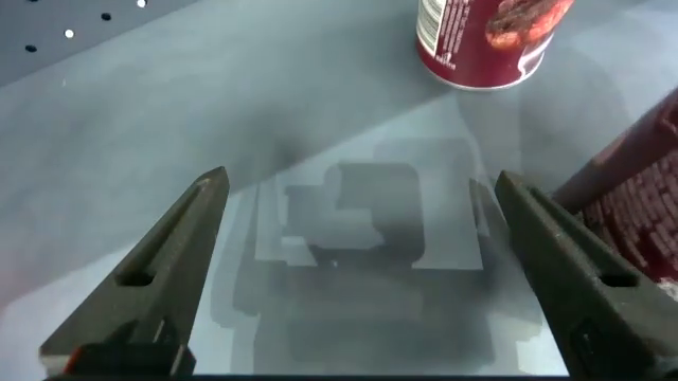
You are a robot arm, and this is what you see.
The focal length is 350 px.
farther from lens, the spot at (392, 312) or the spot at (406, 18): spot at (406, 18)
farther from lens, the spot at (183, 328) or the spot at (247, 19): spot at (247, 19)
farther from lens, the spot at (493, 205) or the spot at (78, 168): spot at (78, 168)
estimated depth of the spot at (483, 204) (centimeters): 15.5
